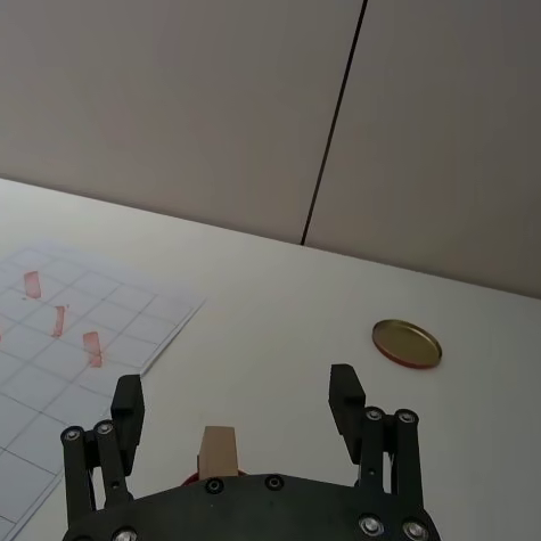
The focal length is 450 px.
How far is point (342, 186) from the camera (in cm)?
51.3
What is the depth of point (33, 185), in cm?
60.2
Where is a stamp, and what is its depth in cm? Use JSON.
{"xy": [219, 453], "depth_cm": 25.5}
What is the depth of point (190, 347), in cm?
37.3
